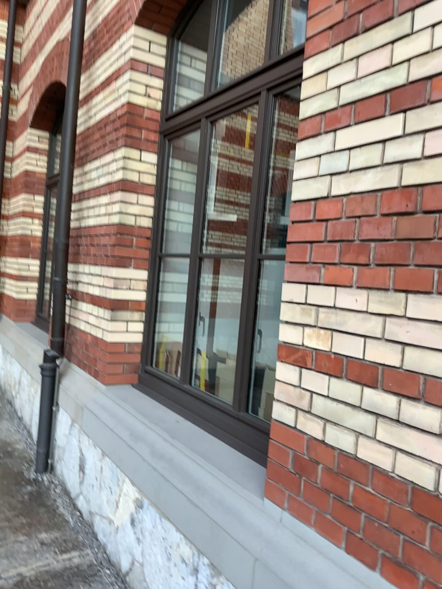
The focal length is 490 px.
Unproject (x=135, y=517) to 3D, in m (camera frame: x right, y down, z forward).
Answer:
(-0.43, 1.17, 2.49)

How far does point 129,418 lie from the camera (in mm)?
2682

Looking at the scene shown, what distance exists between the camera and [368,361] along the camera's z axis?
54.8 inches

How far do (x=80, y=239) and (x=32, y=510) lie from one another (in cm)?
189

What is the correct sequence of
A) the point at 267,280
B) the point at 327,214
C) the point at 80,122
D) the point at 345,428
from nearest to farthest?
the point at 345,428, the point at 327,214, the point at 267,280, the point at 80,122

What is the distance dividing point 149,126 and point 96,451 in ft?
6.98

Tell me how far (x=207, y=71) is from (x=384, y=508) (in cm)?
305

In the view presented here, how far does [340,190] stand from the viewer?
5.00ft

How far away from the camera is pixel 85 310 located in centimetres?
350

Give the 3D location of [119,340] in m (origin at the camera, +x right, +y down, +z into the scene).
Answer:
(-0.67, 0.35, 3.27)

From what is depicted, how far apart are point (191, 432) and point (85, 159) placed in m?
2.28

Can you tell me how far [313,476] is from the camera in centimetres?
156

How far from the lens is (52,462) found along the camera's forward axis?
12.5 ft

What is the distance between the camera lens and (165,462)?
88.7 inches

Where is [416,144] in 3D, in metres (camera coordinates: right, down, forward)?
(0.53, -0.39, 1.31)

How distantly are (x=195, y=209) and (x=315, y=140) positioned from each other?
4.15 feet

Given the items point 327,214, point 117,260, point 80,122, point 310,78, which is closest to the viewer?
point 327,214

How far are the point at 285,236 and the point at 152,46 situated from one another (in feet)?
7.14

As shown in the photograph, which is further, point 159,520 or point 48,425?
point 48,425

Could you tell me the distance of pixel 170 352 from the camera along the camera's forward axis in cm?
327

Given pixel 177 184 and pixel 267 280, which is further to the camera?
pixel 177 184

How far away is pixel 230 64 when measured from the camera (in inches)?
138
